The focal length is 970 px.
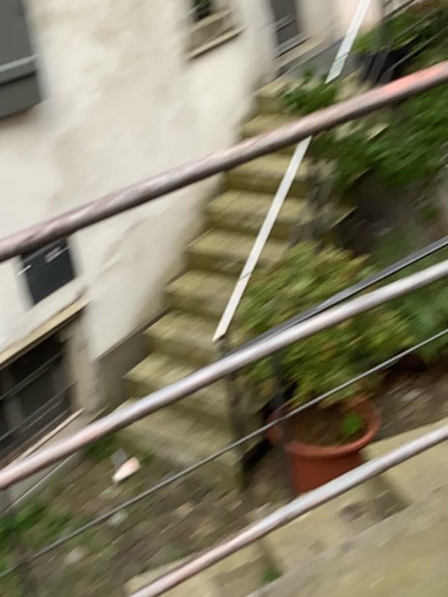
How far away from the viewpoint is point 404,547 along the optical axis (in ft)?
6.36

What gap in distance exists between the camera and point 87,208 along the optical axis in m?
1.38

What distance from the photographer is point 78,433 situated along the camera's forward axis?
4.65 ft

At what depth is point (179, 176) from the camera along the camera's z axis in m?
1.38

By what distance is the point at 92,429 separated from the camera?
1415 millimetres

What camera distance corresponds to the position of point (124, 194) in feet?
4.70
